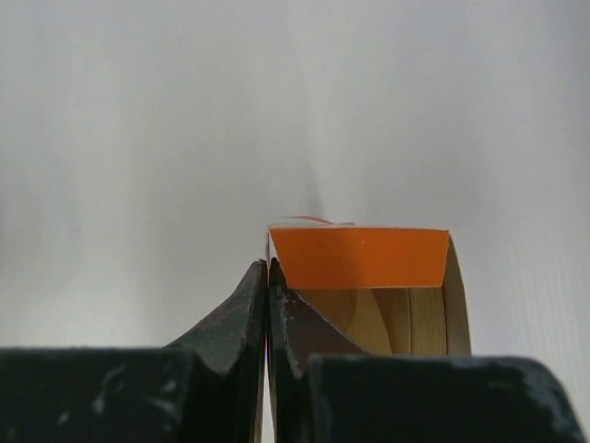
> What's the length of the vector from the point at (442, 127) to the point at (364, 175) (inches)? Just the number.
2.9
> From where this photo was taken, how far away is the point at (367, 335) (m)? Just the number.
0.159
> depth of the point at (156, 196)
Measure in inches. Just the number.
14.1
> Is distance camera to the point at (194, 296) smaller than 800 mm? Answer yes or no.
Yes
